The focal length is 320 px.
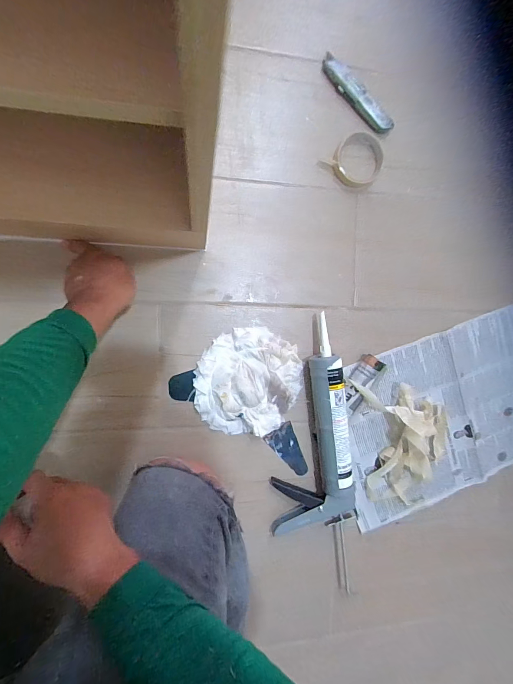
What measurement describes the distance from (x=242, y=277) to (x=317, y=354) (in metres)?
0.183

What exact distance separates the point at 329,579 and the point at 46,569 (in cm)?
49.3

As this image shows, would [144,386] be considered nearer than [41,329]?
No

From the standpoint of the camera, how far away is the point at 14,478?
0.247 meters

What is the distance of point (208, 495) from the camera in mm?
438

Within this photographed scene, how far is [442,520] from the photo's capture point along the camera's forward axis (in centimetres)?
71.9

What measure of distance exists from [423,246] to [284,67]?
1.228 feet

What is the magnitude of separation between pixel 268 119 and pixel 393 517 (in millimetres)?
744

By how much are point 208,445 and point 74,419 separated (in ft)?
0.705

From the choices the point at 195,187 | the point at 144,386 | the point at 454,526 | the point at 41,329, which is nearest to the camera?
the point at 41,329

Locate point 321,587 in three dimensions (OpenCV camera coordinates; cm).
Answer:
(12.0, 45.5, 59.8)

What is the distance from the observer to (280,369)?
54.5cm

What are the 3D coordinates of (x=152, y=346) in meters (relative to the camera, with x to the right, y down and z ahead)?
(-0.166, 0.008, 0.518)

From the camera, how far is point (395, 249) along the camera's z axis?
0.597 metres

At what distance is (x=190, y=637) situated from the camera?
313 mm

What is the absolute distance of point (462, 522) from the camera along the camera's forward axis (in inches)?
27.59

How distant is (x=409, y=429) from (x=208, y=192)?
0.500m

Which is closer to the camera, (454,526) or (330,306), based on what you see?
(330,306)

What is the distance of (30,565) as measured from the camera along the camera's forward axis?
323 millimetres

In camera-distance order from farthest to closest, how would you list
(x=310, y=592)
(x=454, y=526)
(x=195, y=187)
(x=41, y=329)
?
(x=454, y=526), (x=310, y=592), (x=195, y=187), (x=41, y=329)

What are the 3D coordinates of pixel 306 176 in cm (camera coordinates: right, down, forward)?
(8.5, -28.0, 54.8)

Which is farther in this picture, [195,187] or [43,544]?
[195,187]

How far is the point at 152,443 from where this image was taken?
53.3cm
